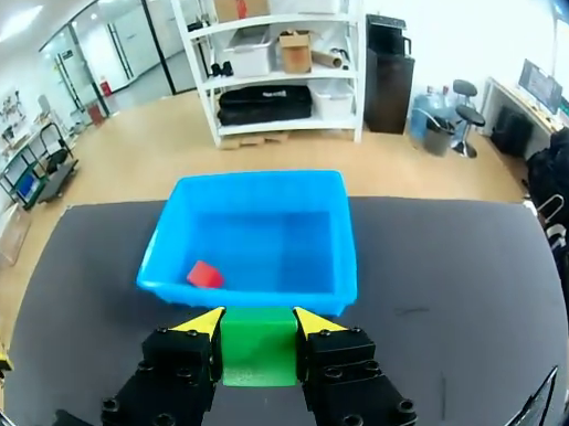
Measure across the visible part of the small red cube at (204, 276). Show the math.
Actual span ~ 4.1 cm
Opposite edges: (191, 269), (222, 285)
Span in the image = sqrt((222 - 191)**2 + (285 - 269)**2) = 35 px
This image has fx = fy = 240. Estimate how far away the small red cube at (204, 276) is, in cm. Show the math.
Depth = focal length * actual span / span in the image = 240 * 4.1 / 35 = 28.1 cm
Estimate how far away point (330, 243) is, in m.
0.30
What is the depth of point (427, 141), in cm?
144.3
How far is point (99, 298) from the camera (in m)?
0.29
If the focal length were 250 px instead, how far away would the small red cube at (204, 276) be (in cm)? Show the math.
Depth = focal length * actual span / span in the image = 250 * 4.1 / 35 = 29.3 cm
